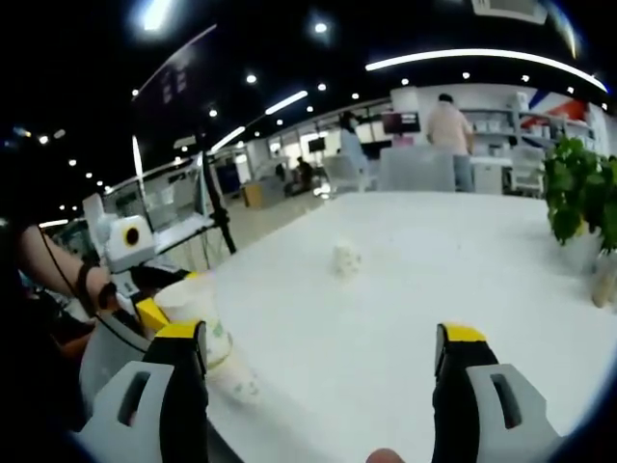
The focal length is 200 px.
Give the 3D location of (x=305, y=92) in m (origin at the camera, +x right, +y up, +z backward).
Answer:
(-0.297, 3.080, -3.626)

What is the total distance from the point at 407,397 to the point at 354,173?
2.133m

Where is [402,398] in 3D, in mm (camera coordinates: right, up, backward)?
(101, -199, -173)

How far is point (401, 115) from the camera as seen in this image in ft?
8.059

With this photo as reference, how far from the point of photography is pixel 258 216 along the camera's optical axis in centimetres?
446.3

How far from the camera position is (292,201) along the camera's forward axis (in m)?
5.136

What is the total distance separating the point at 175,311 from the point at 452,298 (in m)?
0.408

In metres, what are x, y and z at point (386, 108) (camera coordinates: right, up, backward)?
(1.801, 3.398, -4.526)

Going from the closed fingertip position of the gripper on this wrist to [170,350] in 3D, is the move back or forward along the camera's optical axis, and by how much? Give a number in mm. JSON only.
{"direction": "back", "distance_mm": 67}

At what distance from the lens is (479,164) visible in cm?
185.4

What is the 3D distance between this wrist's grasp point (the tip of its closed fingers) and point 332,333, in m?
0.212

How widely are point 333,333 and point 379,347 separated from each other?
0.082 m

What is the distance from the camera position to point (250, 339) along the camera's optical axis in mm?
324

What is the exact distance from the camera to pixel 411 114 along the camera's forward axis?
7.952 ft

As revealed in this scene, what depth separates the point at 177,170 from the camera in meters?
4.719

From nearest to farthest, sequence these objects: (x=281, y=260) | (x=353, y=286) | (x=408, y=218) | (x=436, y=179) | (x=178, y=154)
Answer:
(x=353, y=286) < (x=281, y=260) < (x=408, y=218) < (x=436, y=179) < (x=178, y=154)

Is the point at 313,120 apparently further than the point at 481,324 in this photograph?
Yes

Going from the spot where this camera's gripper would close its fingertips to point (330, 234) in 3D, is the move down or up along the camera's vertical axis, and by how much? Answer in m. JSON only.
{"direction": "up", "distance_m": 0.056}

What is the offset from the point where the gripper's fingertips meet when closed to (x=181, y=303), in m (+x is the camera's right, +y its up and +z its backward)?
(-0.135, -0.006, -0.019)

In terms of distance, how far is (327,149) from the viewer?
5.006m

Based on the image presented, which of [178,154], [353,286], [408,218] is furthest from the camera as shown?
[178,154]

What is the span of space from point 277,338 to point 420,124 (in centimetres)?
322.6

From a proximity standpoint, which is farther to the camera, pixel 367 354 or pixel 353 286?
pixel 353 286

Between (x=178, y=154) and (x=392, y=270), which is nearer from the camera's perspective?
(x=392, y=270)

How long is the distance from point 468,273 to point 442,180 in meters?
0.743

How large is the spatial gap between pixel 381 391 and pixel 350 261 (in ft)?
0.885

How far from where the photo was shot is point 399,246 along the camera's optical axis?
53.0 centimetres
